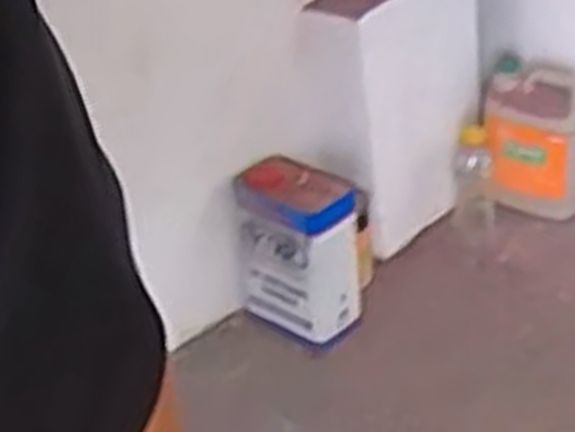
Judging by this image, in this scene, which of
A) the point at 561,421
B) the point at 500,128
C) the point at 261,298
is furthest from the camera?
the point at 500,128

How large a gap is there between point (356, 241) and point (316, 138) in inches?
6.98

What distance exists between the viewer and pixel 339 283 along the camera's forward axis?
1.736 meters

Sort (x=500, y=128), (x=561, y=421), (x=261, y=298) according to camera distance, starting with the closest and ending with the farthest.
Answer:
(x=561, y=421) → (x=261, y=298) → (x=500, y=128)

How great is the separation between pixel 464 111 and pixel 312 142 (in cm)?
30.1

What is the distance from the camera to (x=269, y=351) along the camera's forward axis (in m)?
1.785

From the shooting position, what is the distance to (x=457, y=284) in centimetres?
186.6

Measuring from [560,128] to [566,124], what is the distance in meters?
0.013

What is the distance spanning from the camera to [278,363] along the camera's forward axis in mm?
1762

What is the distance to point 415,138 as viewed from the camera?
6.168 feet

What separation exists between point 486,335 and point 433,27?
1.699 feet

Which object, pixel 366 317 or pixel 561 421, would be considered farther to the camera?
pixel 366 317

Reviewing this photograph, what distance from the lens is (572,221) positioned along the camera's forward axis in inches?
78.79

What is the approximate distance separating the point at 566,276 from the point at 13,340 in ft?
5.484

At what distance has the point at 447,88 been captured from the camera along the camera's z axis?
6.222ft

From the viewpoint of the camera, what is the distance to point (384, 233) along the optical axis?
74.52 inches

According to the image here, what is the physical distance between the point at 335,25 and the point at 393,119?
7.41 inches

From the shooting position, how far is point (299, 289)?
1.732 m

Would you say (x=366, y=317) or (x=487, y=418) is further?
(x=366, y=317)

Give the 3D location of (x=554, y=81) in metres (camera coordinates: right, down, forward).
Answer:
(0.462, -0.234, 1.960)

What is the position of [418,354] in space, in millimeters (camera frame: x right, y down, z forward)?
(202, 213, 1735)

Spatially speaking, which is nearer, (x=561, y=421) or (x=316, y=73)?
(x=561, y=421)

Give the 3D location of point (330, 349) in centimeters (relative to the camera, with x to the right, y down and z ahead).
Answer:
(6.7, 20.8, 175.4)
